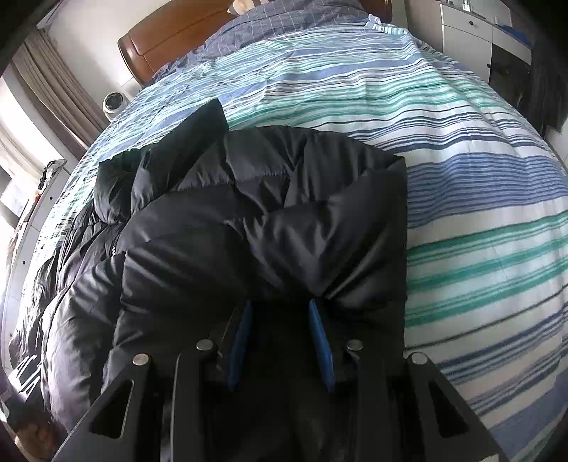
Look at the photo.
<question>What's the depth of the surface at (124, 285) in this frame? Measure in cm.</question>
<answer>About 11.4 centimetres from the camera.</answer>
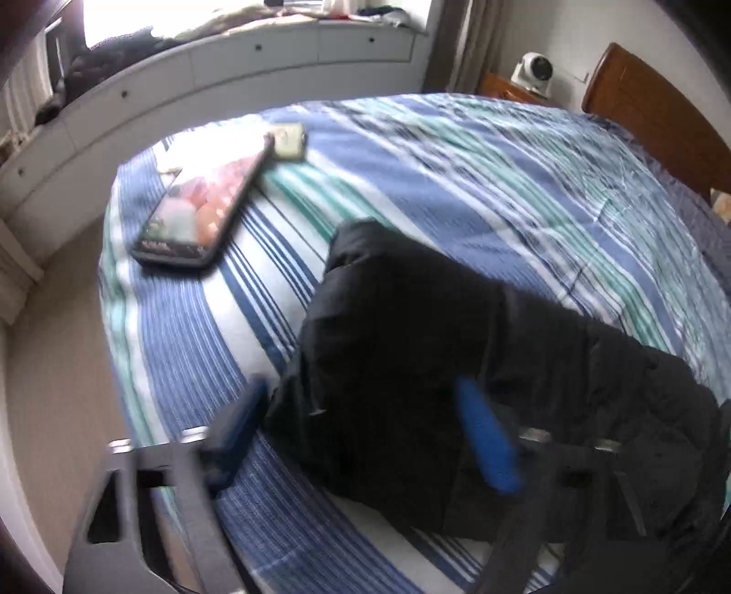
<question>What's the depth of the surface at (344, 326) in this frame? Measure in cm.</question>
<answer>About 9.9 centimetres from the camera.</answer>
